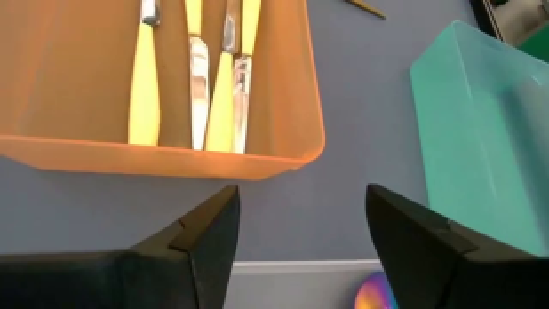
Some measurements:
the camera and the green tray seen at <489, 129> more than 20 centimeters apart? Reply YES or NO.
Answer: YES
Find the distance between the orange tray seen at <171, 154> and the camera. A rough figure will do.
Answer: about 14 centimeters
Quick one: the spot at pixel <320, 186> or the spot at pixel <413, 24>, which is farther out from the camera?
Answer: the spot at pixel <413, 24>
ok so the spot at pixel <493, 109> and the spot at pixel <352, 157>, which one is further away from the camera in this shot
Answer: the spot at pixel <493, 109>
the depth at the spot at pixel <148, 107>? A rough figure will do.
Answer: about 20 centimeters
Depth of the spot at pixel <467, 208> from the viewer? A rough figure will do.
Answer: about 25 centimeters
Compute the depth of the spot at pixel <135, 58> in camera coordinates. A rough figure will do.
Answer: about 21 centimeters
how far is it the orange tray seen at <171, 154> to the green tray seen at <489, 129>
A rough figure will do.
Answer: about 40 centimeters
